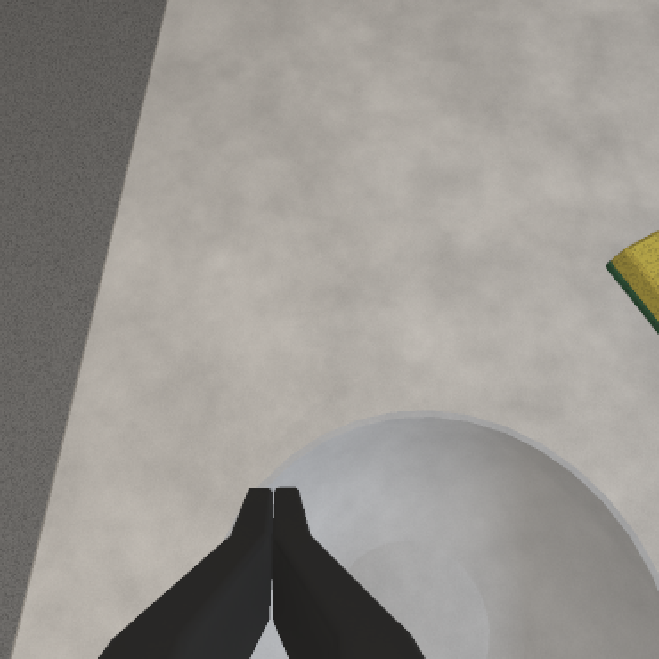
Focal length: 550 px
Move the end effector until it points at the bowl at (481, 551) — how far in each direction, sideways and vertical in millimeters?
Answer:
right by 104 / down by 74
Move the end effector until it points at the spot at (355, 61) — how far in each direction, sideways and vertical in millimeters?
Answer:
right by 53 / up by 225
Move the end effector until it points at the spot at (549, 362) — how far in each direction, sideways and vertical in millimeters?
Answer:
right by 158 / up by 19
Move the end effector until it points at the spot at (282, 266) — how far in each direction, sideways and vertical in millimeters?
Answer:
right by 0 / up by 76
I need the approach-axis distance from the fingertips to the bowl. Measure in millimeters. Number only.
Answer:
136
